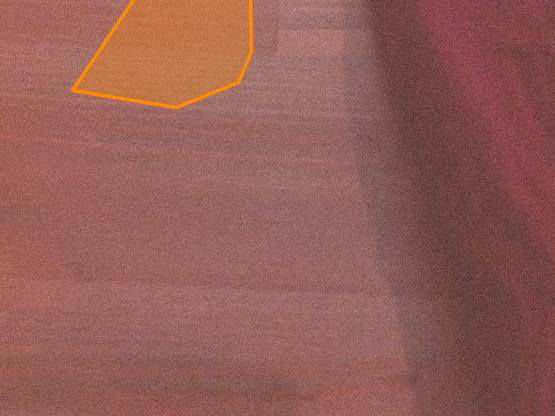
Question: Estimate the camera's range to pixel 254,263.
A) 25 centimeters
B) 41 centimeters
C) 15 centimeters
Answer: A) 25 centimeters

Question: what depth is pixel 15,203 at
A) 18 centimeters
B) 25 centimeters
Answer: B) 25 centimeters

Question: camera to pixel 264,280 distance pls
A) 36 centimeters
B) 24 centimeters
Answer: B) 24 centimeters

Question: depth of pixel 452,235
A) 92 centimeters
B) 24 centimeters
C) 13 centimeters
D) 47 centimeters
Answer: B) 24 centimeters

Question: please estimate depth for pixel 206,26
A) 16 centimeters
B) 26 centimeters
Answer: B) 26 centimeters

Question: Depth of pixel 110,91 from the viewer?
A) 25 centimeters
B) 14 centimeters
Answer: A) 25 centimeters

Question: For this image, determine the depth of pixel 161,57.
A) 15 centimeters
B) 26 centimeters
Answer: B) 26 centimeters

